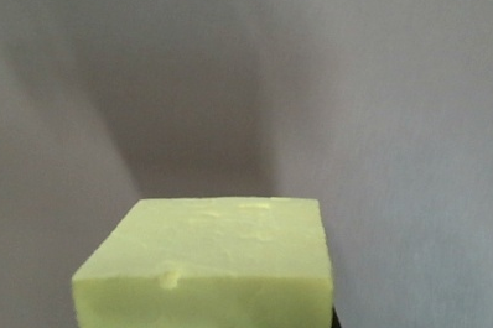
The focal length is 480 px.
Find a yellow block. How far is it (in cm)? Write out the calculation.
Pixel: (203, 300)
Edge pixels: (77, 317), (330, 317)
Span in the image = 330 - 77 = 253 px
True span ~ 6.1 cm
Distance = focal length * true span / span in the image = 480 * 6.1 / 253 = 11.6 cm
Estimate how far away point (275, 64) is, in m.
0.218
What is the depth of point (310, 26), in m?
0.212
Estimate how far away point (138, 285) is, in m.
0.114
